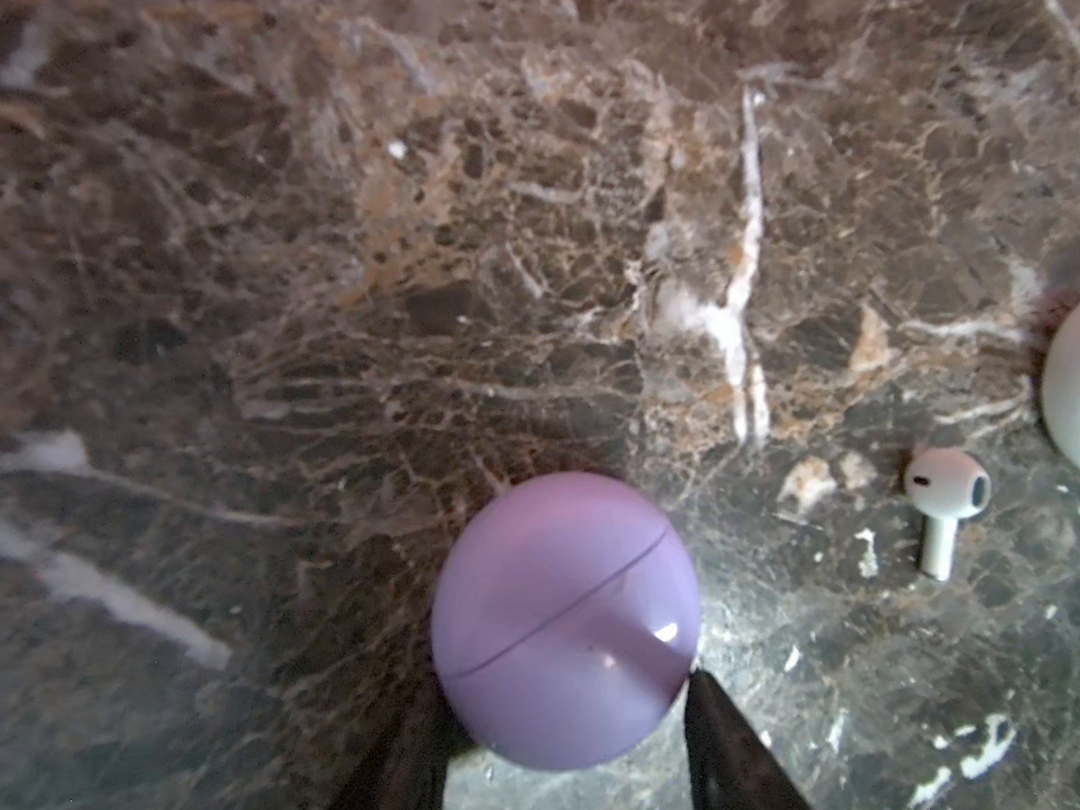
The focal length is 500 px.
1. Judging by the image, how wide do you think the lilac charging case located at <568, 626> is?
46 mm
